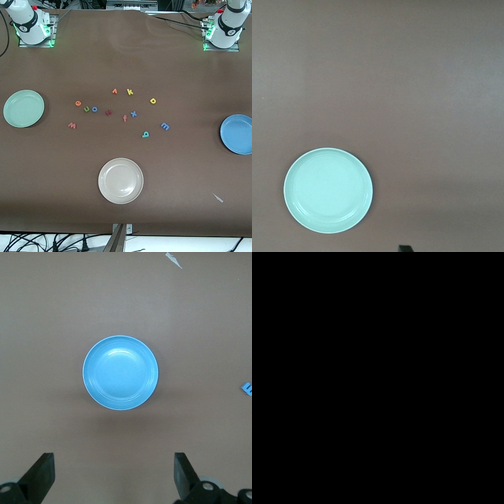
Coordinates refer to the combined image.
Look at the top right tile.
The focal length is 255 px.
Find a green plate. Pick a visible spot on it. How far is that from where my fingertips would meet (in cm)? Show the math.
Where the fingertips would meet: pixel (325, 250), depth: about 16.4 cm
Green plate: pixel (329, 189), depth: about 58.5 cm
Forward = object depth - fingertip depth = 58.5 - 16.4 = 42.1 cm
Right of the fingertips: about -1.9 cm
Down from the fingertips: about 1.3 cm
Straight-line distance = sqrt(forward^2 + right^2 + down^2) = sqrt(42.1^2 + (-1.9)^2 + 1.3^2) = 42.2 cm
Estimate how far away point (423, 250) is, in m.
0.603
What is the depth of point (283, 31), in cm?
53.7
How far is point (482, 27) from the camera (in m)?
0.523
